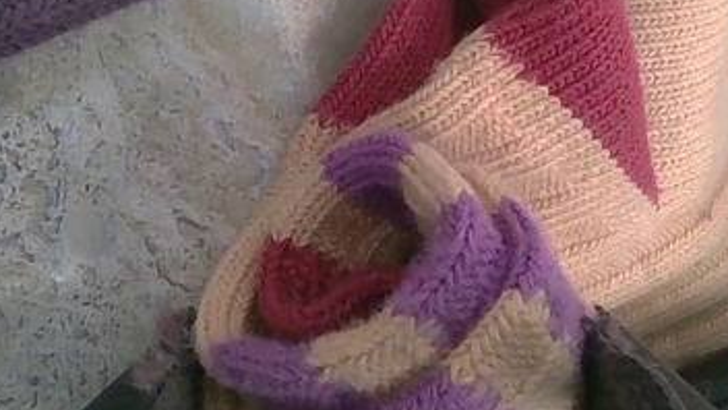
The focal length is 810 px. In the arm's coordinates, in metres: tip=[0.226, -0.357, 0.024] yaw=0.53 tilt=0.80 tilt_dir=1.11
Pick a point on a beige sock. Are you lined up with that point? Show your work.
Beige sock: at (718, 65)
Where the gripper would land if it went straight down: (393, 368)
Error right in the picture ≈ 0.066 m
Error up in the picture ≈ 0.033 m
Picture right, in the arm's axes = (cos(yaw), sin(yaw)) = (cos(0.53), sin(0.53)) = (0.863, 0.506)
Picture up, in the arm's axes = (-sin(yaw), cos(yaw)) = (-0.506, 0.863)
Move = error right · picture right + error up · picture up = 0.066 · (0.863, 0.506) + 0.033 · (-0.506, 0.863) = (0.040, 0.062) m
New position = tip + move = (0.226, -0.357) + (0.040, 0.062) = (0.266, -0.295) m
Distance to move = √(0.040² + 0.062²) = 0.074 m
Lined up (within 0.02 m)? 0.074 ≥ 0.02, so no
